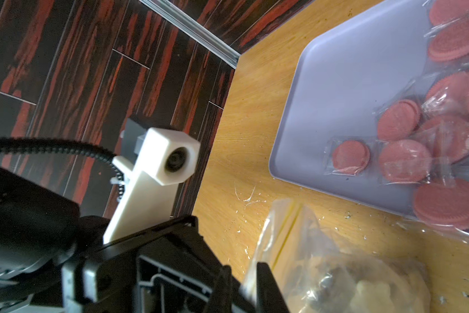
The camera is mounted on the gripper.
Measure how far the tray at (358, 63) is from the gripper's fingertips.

13 in.

